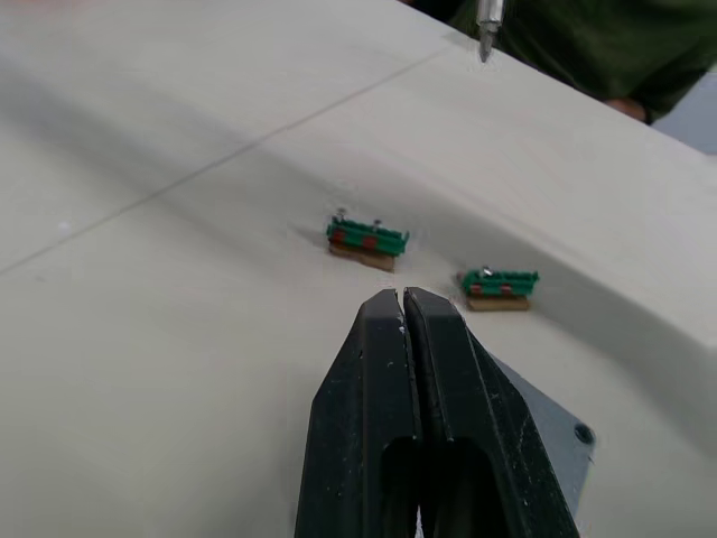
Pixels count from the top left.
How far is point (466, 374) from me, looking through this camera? Its depth is about 6.6 cm.
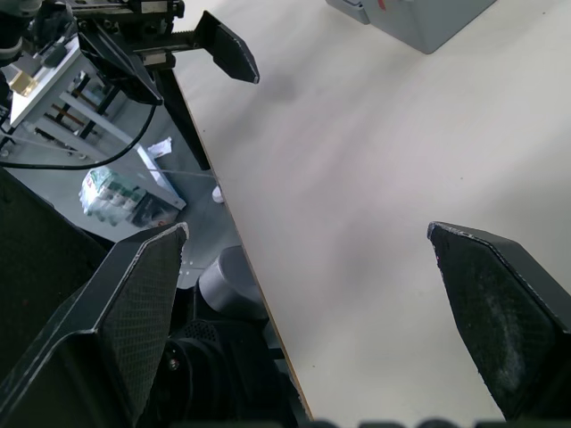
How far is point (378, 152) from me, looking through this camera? Its depth is about 21.7 cm.
